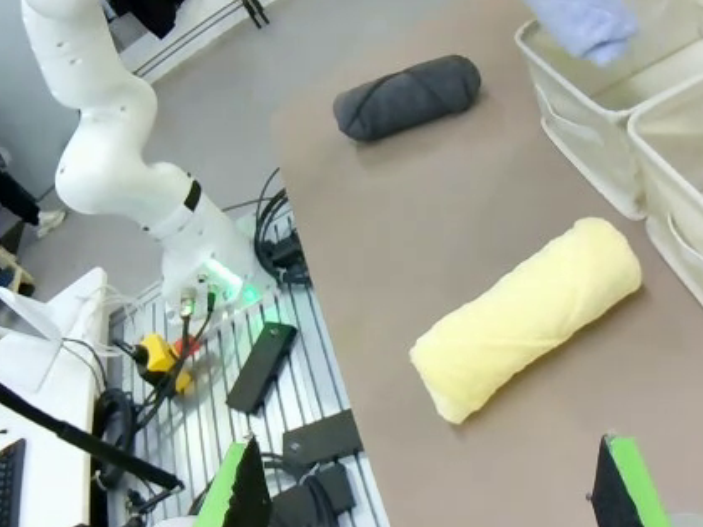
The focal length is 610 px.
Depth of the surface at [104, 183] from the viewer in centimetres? 81.5 centimetres
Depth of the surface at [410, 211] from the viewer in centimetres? 75.4 centimetres
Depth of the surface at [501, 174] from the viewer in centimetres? 71.6 centimetres
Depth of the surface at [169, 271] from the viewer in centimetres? 101.5 centimetres
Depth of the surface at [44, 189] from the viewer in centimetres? 439.8 centimetres
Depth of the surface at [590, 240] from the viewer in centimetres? 50.5 centimetres
